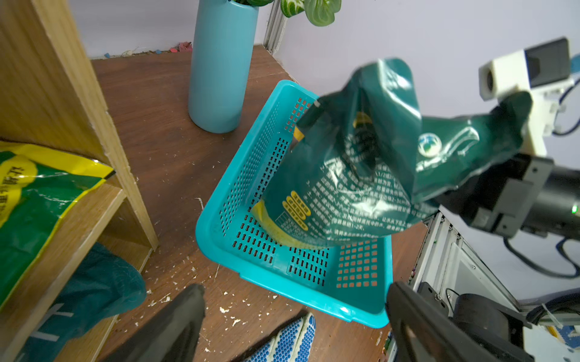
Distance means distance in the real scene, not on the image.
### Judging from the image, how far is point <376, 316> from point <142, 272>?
29.3 centimeters

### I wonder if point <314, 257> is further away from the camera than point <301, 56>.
no

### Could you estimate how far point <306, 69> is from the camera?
64.4 centimeters

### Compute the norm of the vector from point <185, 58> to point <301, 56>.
33.3 centimeters

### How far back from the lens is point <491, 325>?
25.7 centimeters

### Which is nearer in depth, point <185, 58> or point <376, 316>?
point <376, 316>

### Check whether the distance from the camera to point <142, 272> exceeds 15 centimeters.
yes

